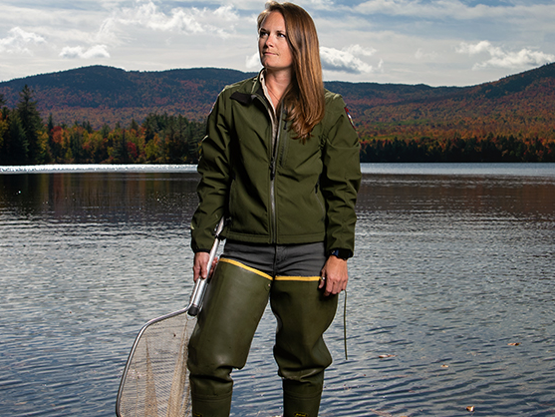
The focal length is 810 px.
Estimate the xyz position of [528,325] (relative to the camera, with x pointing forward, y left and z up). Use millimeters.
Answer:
(10259, -3210, -1495)

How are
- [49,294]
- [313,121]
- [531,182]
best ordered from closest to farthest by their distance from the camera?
[313,121] < [49,294] < [531,182]

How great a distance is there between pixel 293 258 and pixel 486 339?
539 centimetres

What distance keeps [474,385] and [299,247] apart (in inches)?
134

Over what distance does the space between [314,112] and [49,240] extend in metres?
17.9

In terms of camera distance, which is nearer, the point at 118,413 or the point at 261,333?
the point at 118,413

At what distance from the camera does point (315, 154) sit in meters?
4.76

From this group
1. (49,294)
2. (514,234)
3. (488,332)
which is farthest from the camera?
(514,234)

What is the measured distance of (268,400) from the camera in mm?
6871

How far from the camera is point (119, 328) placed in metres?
10.0

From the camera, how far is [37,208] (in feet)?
115

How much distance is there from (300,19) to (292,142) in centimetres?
73

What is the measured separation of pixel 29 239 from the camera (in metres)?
21.6

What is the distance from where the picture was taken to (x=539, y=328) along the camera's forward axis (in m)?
10.1

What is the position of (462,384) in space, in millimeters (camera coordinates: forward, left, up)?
(7426, -1706, -1615)

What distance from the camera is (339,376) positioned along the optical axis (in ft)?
25.5

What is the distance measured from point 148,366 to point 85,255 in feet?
43.9

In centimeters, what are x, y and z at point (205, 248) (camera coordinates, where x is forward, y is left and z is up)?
(482, 42, -24)

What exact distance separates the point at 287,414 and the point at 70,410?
7.25 ft

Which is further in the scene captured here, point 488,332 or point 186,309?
point 488,332

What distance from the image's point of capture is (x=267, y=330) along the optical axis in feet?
33.5

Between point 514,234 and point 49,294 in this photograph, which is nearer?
point 49,294

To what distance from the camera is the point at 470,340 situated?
9.37 metres
